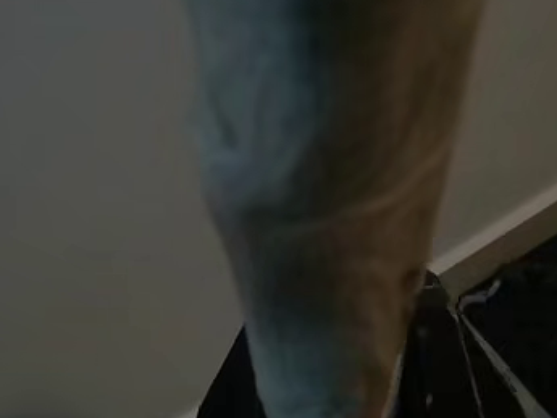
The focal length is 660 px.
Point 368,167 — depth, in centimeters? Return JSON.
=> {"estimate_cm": 5.7}
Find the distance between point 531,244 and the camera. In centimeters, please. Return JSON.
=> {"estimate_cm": 88.2}
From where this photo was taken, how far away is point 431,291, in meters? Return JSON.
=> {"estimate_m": 0.086}
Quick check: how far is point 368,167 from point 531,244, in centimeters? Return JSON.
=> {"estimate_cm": 89.2}
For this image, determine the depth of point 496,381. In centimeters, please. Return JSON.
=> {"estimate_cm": 7.3}
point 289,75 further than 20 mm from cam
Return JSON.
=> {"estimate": true}
